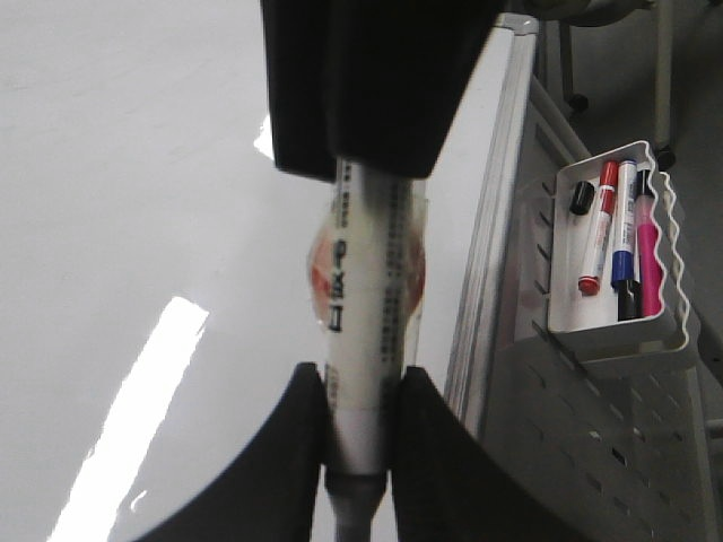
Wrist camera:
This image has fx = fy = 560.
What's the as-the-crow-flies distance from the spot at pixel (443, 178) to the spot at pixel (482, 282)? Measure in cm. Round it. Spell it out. nine centimetres
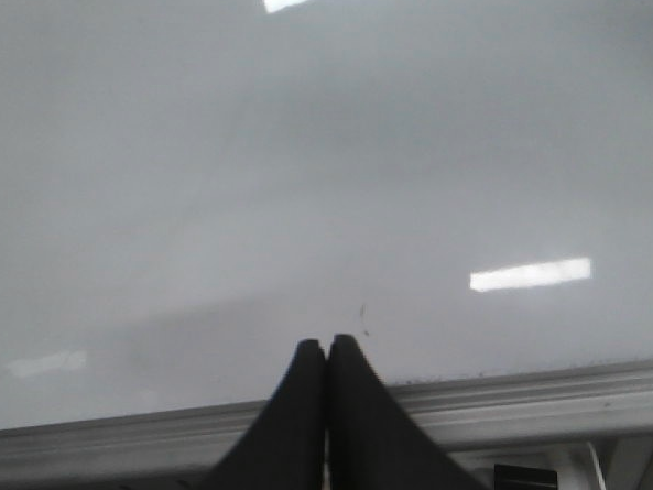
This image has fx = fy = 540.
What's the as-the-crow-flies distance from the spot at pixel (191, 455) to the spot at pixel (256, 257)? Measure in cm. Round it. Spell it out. seven centimetres
